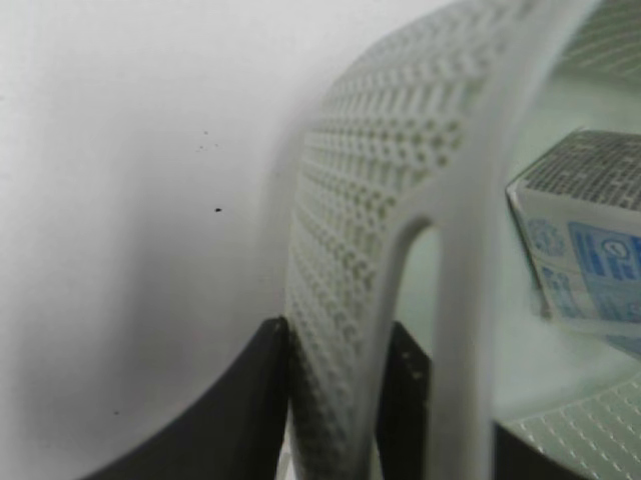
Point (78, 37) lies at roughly 6 inches from the camera.
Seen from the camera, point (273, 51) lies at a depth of 7 inches.
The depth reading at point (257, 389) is 3 inches.
